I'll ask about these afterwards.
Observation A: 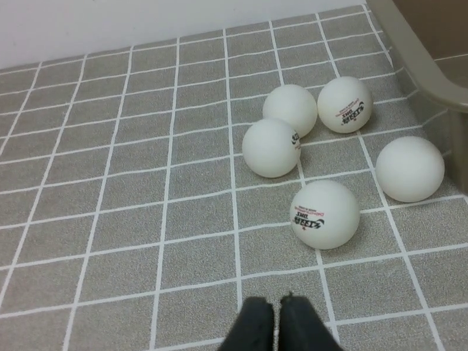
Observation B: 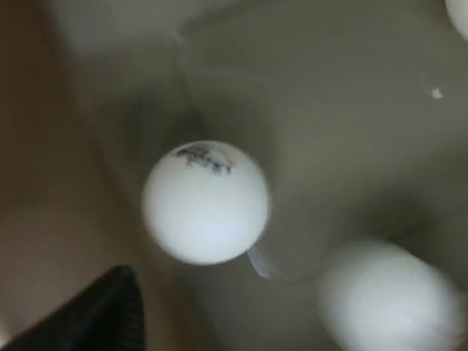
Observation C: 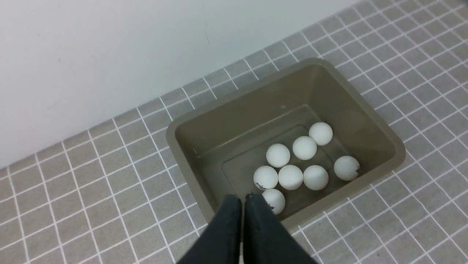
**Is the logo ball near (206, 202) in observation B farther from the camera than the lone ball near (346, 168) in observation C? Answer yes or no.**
no

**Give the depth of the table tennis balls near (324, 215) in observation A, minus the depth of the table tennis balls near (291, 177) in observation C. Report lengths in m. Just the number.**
-0.220

